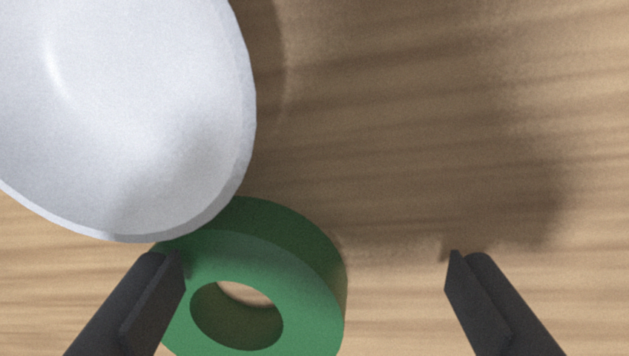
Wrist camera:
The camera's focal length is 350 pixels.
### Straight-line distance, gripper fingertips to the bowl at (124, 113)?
About 7.3 centimetres straight-line.

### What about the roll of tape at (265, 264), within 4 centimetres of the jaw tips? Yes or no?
Yes

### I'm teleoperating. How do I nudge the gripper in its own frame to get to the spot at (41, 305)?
Looks like 12.5 centimetres to the left, 5.1 centimetres down and 3.9 centimetres forward.

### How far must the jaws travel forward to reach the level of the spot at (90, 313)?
Close to 3.5 centimetres.

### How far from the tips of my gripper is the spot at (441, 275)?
4.5 centimetres away.

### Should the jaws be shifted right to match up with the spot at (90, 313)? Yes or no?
No

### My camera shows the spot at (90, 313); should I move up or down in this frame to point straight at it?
Nudge it down.

